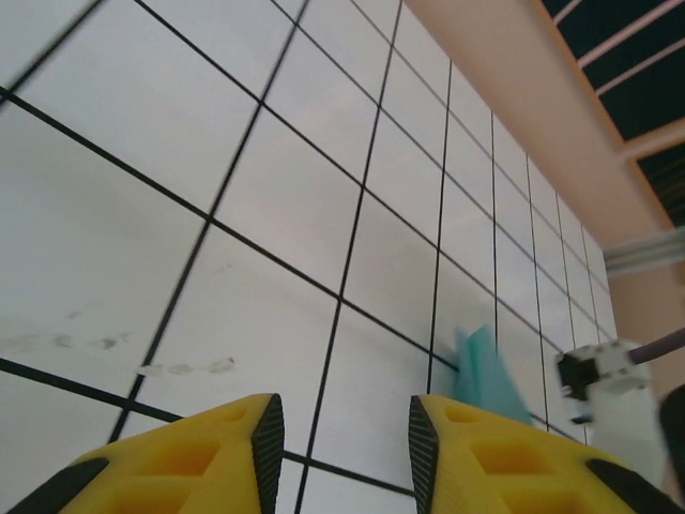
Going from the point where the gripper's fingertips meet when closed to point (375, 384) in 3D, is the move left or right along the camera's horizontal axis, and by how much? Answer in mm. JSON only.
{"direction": "right", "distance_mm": 21}

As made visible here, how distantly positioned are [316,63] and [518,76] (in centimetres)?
35.7

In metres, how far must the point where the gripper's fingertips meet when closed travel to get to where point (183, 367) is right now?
0.128

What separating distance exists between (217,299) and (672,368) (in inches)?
30.16

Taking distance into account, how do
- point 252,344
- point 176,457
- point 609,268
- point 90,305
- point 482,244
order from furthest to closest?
point 609,268 > point 482,244 > point 252,344 > point 90,305 > point 176,457

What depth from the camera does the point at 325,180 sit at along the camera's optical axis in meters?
0.305

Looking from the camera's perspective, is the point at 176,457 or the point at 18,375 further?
the point at 18,375

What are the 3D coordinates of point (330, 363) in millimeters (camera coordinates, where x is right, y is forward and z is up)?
(-6, 258, -63)

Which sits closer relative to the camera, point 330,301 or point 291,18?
point 330,301

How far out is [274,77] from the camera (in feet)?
0.981

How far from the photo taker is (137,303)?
0.624 ft

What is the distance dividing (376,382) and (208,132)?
18.8cm

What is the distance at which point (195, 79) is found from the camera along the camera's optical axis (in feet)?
0.820

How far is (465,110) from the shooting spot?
1.720 feet

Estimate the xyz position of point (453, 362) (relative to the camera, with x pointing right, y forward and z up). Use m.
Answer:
(0.093, 0.347, -0.085)

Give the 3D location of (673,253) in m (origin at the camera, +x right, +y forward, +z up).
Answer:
(0.600, 0.754, 0.011)

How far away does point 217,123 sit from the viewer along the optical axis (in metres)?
0.252

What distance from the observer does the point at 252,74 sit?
284 millimetres

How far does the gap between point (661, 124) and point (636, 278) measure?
32.0cm

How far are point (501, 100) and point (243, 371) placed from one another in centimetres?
55.0

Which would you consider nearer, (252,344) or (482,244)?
(252,344)

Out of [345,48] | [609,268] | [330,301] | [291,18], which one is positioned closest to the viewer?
[330,301]

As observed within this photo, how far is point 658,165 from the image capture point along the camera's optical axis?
646mm

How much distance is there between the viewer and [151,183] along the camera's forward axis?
21.2cm

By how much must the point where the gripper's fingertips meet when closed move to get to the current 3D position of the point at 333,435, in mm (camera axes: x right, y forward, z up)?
(-6, 150, -67)

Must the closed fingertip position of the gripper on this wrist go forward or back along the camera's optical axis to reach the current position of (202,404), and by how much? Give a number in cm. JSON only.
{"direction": "forward", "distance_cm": 10.3}

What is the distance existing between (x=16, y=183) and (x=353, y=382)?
20.1 centimetres
